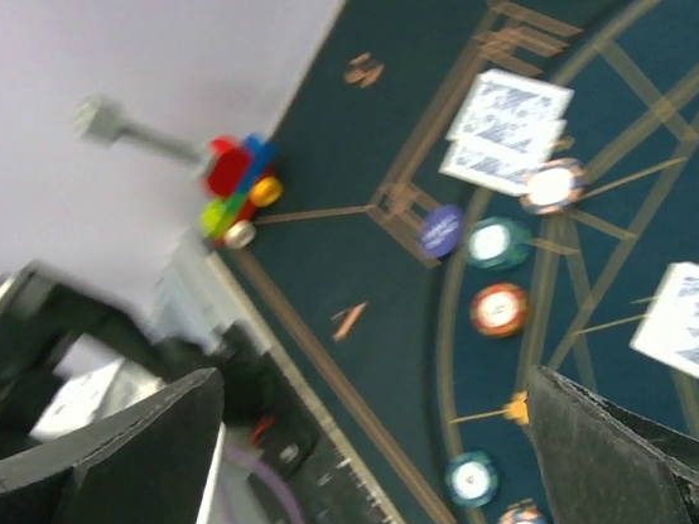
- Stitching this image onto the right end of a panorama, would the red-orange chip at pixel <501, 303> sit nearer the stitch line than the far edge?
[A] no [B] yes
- [A]
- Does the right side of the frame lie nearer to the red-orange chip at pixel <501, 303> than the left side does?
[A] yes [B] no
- [A]
